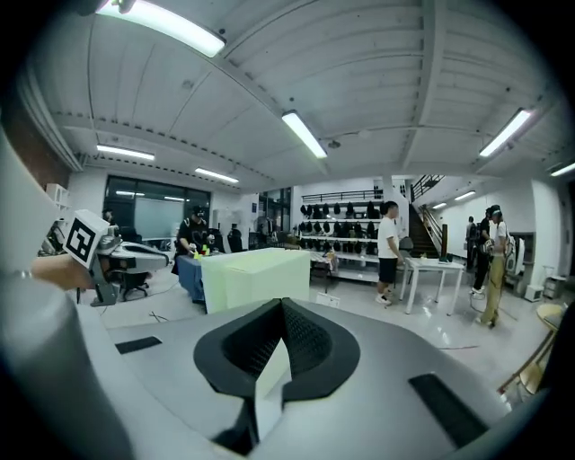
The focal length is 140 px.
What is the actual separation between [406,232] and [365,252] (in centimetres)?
273.7

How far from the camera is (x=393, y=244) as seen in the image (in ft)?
5.559

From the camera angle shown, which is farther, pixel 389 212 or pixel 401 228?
pixel 401 228

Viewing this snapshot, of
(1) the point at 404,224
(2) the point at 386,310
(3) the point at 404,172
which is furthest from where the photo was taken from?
(1) the point at 404,224

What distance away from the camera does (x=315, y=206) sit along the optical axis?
3.191m

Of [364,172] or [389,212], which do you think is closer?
[389,212]

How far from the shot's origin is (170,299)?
1666 millimetres

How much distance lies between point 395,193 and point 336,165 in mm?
2615

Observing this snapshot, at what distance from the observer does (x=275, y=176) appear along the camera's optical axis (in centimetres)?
416.2

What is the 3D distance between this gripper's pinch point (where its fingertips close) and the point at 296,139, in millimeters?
2479

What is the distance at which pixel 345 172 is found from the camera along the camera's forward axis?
336.7cm

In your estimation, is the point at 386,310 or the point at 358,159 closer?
the point at 386,310

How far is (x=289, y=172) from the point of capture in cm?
386.7

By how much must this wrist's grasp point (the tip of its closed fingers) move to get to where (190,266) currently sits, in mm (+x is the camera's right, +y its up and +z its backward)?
(-1058, -355, -1234)

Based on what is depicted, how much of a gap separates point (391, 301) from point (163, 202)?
6.302 meters

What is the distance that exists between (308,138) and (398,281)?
10.969 feet

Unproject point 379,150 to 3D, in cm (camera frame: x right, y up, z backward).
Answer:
(198.8, 168.2, -227.8)

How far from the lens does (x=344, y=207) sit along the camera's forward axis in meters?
2.892

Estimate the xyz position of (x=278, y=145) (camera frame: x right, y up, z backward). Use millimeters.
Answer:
(-140, 1732, -2525)

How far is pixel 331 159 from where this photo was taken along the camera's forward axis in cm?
295.7

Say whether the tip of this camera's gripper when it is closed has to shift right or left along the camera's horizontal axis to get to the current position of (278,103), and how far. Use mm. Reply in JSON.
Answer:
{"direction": "left", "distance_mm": 86}

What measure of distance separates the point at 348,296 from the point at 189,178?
18.154ft

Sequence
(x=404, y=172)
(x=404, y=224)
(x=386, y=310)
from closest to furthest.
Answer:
(x=386, y=310) < (x=404, y=172) < (x=404, y=224)

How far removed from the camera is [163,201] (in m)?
3.447

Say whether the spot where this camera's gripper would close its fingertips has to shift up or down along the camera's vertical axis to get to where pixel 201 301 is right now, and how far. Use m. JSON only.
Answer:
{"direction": "down", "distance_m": 1.024}

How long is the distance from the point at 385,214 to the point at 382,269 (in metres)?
0.901

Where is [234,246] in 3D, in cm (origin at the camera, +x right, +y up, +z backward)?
(-92.0, -29.3, -236.9)
